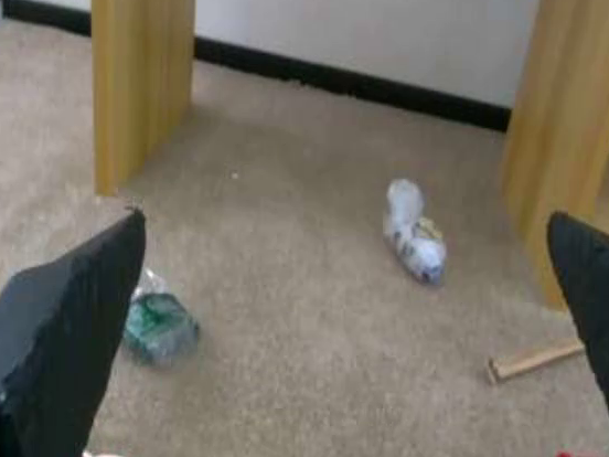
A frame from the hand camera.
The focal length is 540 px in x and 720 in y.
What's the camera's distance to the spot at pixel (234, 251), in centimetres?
73.3
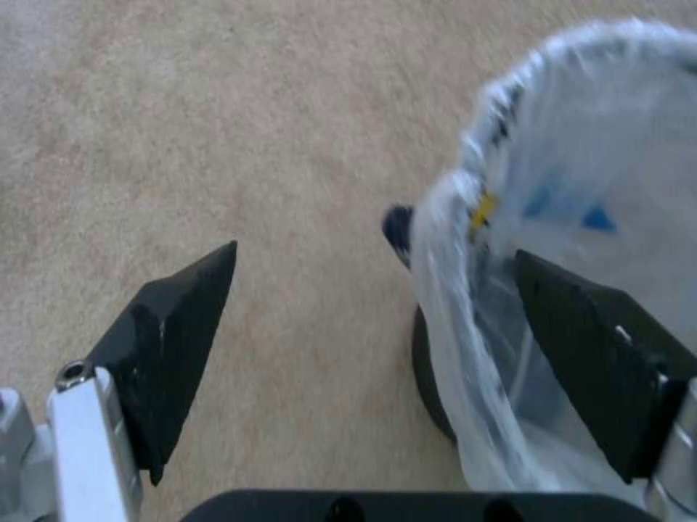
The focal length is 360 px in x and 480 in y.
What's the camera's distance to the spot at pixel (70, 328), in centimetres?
41.8
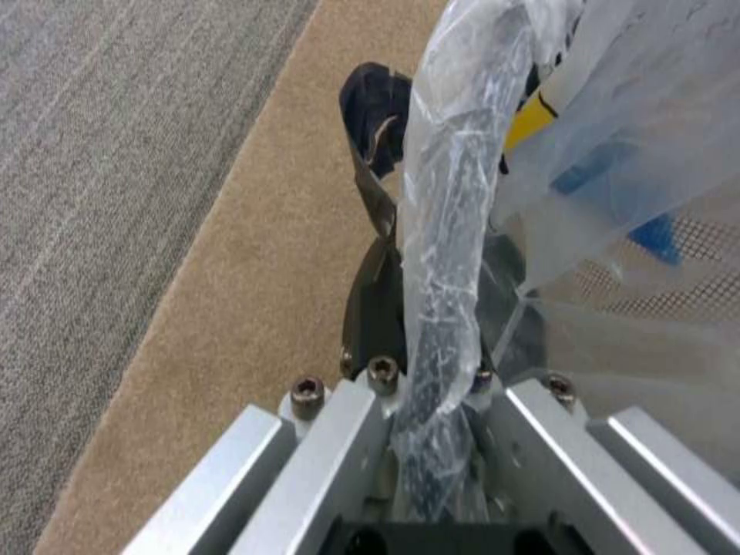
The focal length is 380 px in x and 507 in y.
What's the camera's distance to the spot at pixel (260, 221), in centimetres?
43.8
